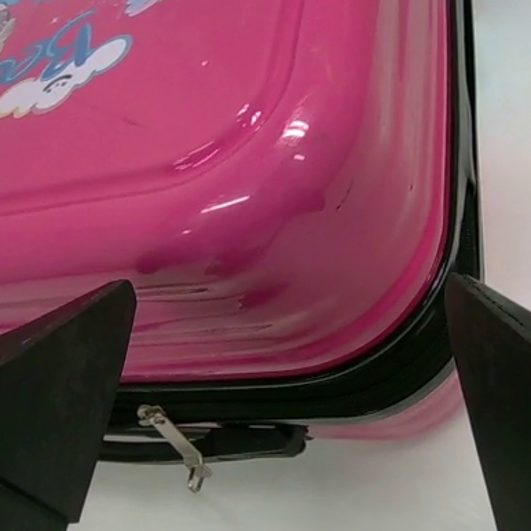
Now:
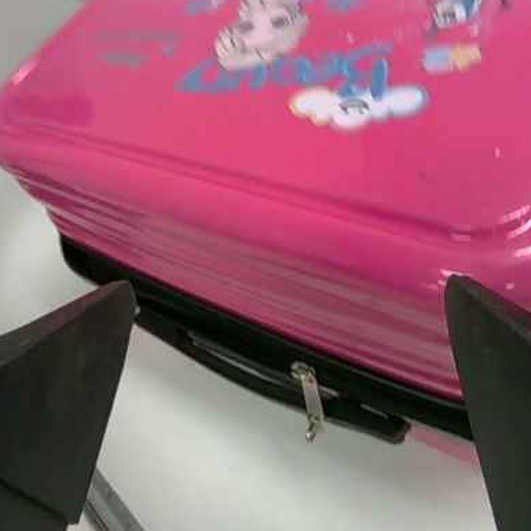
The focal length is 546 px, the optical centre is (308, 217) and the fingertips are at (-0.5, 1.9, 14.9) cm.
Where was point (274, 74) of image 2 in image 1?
out of view
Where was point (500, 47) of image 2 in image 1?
out of view
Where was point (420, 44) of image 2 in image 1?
out of view
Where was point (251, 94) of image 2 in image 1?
out of view
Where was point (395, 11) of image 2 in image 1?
out of view
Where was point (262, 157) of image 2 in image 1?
out of view
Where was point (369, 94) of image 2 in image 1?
[72, 64]
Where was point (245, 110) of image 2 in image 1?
out of view
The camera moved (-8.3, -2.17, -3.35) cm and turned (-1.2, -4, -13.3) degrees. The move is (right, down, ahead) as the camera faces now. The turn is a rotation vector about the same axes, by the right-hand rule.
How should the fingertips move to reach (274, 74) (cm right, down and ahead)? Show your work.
Match in image 1: out of view, so can't triangulate
Estimated depth ~ 27.3 cm
Right of the camera = (x - centre x) * depth / focal length = (274 - 308) * 27.3 / 546 = -1.7 cm
Down from the camera = (y - centre y) * depth / focal length = (74 - 217) * 27.3 / 546 = -7.2 cm
Offset = (right, down, depth) - fingertips = (-1.7, -7.2, 27.3) - (-0.5, 1.9, 14.9) = (-1.2, -9.1, 12.4) cm
Is that point where the fingertips would close? no
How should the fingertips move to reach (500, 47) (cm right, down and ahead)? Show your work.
Match in image 1: out of view, so can't triangulate
Estimated depth ~ 23.5 cm
Right of the camera = (x - centre x) * depth / focal length = (500 - 308) * 23.5 / 546 = 8.3 cm
Down from the camera = (y - centre y) * depth / focal length = (47 - 217) * 23.5 / 546 = -7.3 cm
Offset = (right, down, depth) - fingertips = (8.3, -7.3, 23.5) - (-0.5, 1.9, 14.9) = (8.8, -9.2, 8.6) cm
Is that point where the fingertips would close? no
